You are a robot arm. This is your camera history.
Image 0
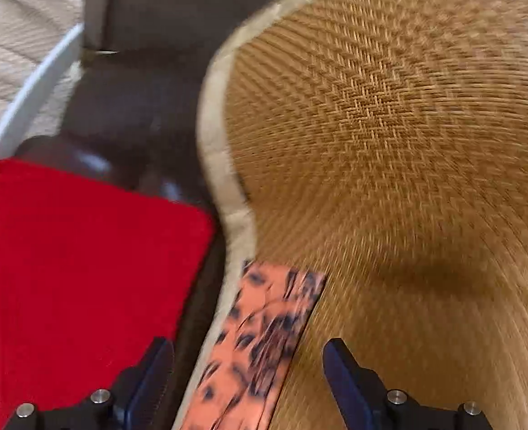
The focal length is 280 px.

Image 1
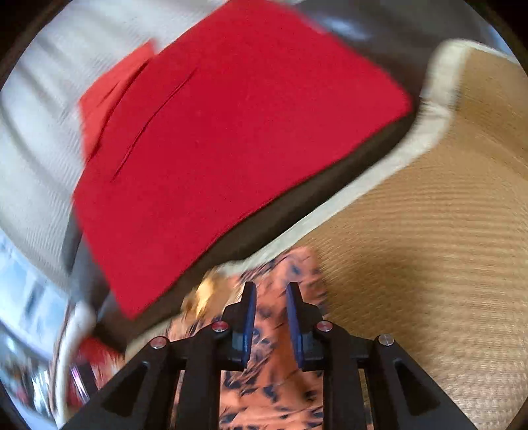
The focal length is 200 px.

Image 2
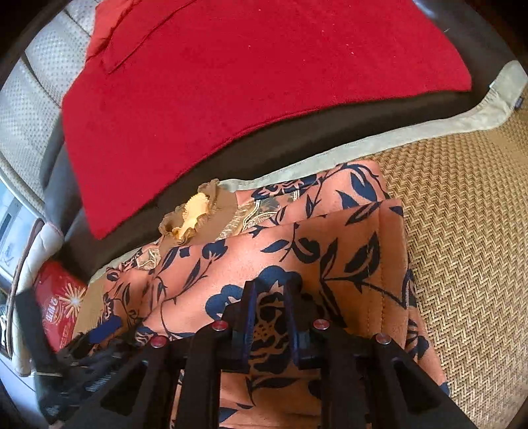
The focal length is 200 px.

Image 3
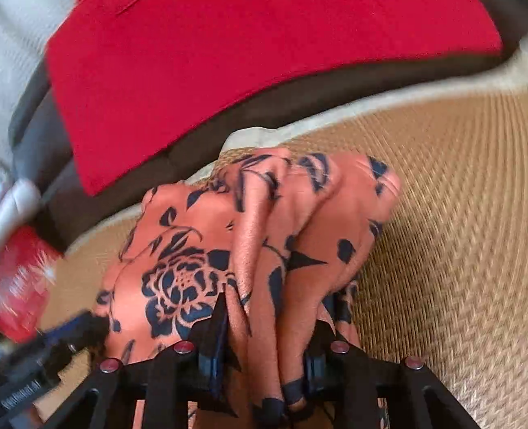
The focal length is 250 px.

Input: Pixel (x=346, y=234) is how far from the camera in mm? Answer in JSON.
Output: {"value_mm": 95}
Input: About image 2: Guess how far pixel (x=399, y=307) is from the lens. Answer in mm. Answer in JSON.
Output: {"value_mm": 77}
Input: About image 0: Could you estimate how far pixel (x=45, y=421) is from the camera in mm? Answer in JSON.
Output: {"value_mm": 46}
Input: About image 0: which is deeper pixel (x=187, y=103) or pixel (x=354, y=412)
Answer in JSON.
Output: {"value": "pixel (x=187, y=103)"}
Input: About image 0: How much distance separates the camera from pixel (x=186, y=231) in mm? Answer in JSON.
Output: {"value_mm": 379}
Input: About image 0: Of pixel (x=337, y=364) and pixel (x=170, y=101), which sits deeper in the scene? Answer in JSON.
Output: {"value": "pixel (x=170, y=101)"}
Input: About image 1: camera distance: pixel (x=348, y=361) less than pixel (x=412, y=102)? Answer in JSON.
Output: {"value": true}
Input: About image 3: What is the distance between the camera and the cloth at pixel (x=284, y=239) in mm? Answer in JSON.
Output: {"value_mm": 89}
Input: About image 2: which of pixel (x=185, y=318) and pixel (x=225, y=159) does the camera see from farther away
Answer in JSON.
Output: {"value": "pixel (x=225, y=159)"}
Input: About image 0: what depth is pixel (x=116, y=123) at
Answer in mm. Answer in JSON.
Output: {"value_mm": 444}
